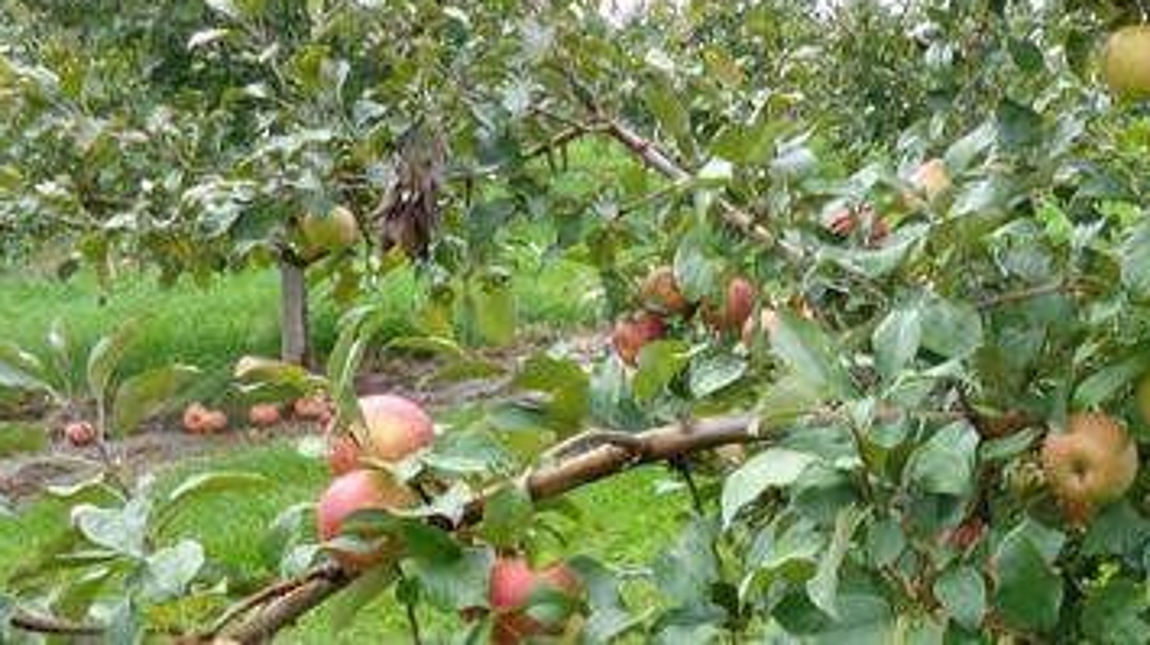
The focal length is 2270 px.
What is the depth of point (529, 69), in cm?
248.7
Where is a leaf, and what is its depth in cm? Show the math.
Pixel: (762, 478)
Edges: (724, 504), (811, 455)
Apparent size = √((811 - 724)² + (504 - 455)²) = 100 px
Actual size ≈ 6.7 cm
Distance = focal length × actual size / apparent size = 2270 × 6.7 / 100 = 152.1 cm
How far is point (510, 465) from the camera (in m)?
1.68
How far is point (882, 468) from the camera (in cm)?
158.0
